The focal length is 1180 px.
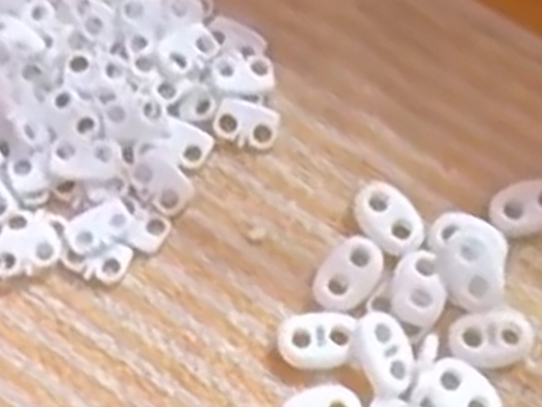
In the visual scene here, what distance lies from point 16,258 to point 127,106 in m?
0.053

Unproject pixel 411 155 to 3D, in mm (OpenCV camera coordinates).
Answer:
(40, -14, 337)

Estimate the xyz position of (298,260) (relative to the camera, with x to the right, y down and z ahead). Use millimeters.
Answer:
(8, 16, 325)

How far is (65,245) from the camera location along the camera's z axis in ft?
1.069

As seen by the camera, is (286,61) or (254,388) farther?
(286,61)

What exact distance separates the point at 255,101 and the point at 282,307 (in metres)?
0.062

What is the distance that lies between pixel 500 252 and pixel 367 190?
1.58 inches

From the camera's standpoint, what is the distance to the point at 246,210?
0.333 m

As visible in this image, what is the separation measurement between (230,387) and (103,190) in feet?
0.214

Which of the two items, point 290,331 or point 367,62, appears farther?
point 367,62

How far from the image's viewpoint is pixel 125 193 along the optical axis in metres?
0.329

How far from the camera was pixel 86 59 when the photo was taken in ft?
1.132

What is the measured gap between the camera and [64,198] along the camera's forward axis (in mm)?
331

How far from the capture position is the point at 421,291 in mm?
313

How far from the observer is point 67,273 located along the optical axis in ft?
1.064

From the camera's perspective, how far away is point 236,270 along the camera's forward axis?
325 millimetres

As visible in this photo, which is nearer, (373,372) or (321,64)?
(373,372)

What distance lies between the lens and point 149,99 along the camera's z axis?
33.9 cm

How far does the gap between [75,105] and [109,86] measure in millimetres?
11

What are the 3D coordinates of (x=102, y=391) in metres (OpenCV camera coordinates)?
(-0.045, 0.050, 0.313)

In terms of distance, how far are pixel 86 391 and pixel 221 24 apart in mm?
115
